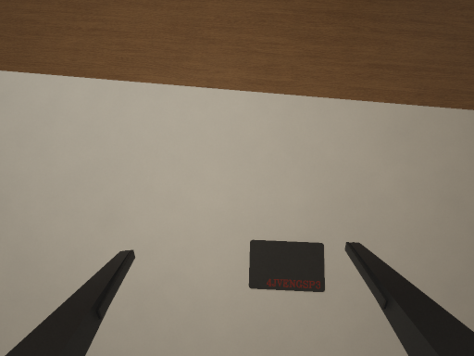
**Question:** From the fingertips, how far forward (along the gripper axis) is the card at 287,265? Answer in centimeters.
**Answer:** 12.2 centimeters.

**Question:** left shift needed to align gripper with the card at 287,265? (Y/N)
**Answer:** N.

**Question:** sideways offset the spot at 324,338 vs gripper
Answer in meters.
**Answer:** 0.095 meters right.

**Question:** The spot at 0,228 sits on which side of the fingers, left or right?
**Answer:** Left.

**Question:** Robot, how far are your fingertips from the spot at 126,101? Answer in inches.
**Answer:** 11.3 inches.

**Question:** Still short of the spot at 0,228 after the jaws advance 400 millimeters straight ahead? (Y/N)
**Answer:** N.

